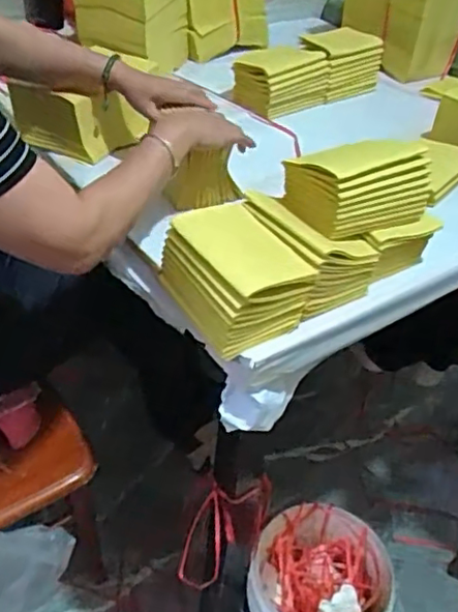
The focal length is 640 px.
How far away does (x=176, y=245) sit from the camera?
754mm

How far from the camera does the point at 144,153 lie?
0.800m

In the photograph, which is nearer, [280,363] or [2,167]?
[2,167]

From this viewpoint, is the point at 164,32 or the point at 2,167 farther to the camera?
the point at 164,32

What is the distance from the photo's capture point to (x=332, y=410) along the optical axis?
64.79 inches

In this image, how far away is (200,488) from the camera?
4.706ft

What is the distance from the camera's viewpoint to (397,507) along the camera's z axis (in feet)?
4.967

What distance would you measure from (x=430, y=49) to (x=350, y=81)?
0.836ft

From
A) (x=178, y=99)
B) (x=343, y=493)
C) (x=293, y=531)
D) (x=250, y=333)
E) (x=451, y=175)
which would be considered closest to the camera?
(x=250, y=333)

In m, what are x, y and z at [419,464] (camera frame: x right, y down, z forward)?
(0.465, 0.383, 1.602)

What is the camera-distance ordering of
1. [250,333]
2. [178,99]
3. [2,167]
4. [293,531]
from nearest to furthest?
1. [2,167]
2. [250,333]
3. [178,99]
4. [293,531]

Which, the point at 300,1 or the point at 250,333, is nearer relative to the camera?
the point at 250,333

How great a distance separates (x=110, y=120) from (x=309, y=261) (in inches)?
18.10

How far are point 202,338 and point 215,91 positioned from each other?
658 millimetres

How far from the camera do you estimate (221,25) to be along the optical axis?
4.285 feet

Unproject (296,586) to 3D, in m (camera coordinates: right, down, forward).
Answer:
(0.122, 0.507, 1.213)

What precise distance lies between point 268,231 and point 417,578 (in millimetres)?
976

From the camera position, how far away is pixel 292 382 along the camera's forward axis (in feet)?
2.761

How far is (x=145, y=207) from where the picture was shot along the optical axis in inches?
32.89

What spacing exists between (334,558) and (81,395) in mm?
785

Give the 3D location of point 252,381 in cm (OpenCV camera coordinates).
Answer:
(2.8, 8.9, 77.0)

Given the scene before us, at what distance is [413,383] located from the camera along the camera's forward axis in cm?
158.2

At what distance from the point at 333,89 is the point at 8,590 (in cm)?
102.2
